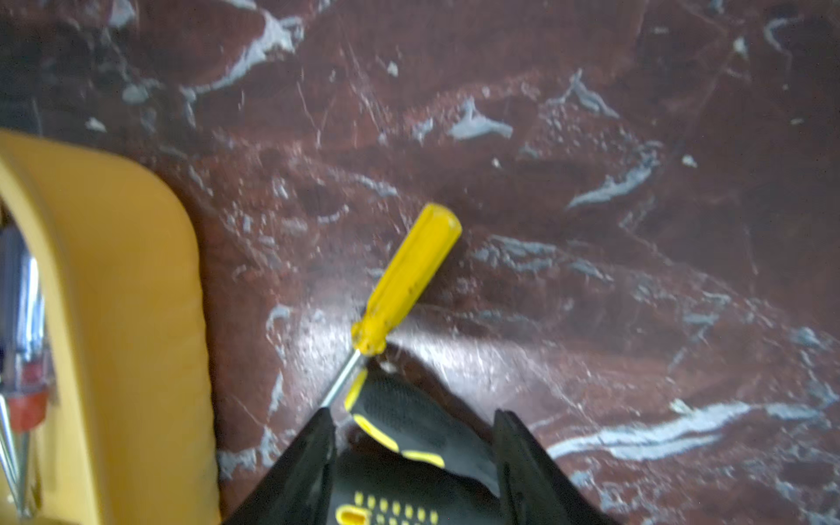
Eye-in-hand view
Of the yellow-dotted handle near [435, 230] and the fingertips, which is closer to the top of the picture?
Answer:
The yellow-dotted handle near [435, 230].
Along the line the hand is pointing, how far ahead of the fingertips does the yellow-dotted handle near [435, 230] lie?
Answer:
Roughly 5 cm.
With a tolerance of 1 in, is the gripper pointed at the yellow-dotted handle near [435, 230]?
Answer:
nope
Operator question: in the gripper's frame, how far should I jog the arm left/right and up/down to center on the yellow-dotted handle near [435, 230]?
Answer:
1 cm to the right; 5 cm up.
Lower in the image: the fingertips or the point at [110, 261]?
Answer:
The fingertips.
